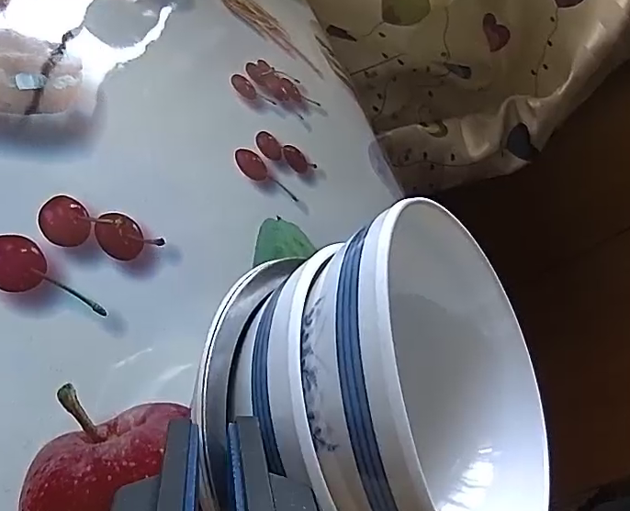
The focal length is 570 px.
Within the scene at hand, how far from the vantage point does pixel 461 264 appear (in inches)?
7.11

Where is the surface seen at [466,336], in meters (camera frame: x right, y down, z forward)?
(0.053, 0.027, 0.188)

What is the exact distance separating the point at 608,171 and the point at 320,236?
33.14 inches

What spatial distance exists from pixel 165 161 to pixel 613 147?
941mm

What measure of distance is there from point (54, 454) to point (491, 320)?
0.480ft

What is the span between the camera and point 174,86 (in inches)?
9.64

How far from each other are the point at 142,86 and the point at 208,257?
0.082 metres

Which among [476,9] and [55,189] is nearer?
[55,189]

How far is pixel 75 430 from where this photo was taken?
13.7 cm

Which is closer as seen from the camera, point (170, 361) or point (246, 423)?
point (246, 423)

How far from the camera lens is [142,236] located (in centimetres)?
18.9

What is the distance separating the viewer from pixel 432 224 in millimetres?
167

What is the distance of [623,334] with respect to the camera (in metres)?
0.881

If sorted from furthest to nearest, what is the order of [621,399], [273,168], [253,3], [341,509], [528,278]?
[528,278], [621,399], [253,3], [273,168], [341,509]

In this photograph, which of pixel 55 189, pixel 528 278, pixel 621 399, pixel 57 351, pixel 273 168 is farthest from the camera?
pixel 528 278

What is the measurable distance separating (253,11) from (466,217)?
0.777 m

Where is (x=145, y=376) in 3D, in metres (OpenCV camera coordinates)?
(-0.051, 0.037, 0.164)

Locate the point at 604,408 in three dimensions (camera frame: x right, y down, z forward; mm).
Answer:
(532, 258, 892)

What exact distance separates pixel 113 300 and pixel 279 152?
0.493 ft

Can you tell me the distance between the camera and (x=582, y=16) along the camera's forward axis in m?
0.536

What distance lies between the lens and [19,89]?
0.560ft

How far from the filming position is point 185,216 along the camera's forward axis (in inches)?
8.35
